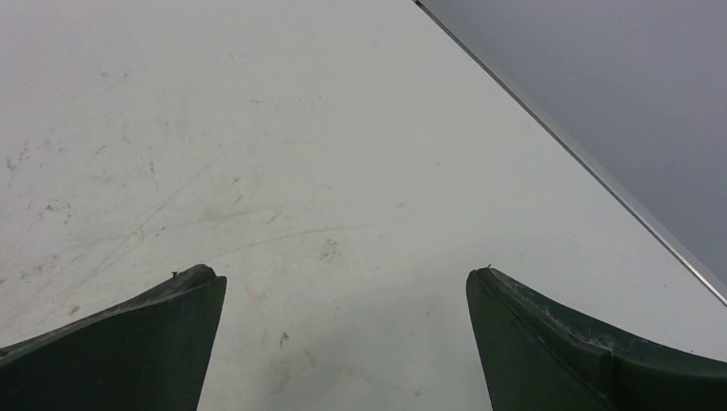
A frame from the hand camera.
sensor-to-surface at [41, 390] distance ... 62mm.
far object the surface at [700, 312] vs the surface at [483, 147] ... The surface at [483, 147].
line length the surface at [265, 374] to the surface at [483, 147] ... 202mm.
true distance the surface at [502, 123] to the surface at [700, 312] ... 165mm.
the surface at [83, 181] or the surface at [502, 123] farther away ... The surface at [502, 123].
which nearer the surface at [692, 29] vs the surface at [265, 374] ... The surface at [265, 374].
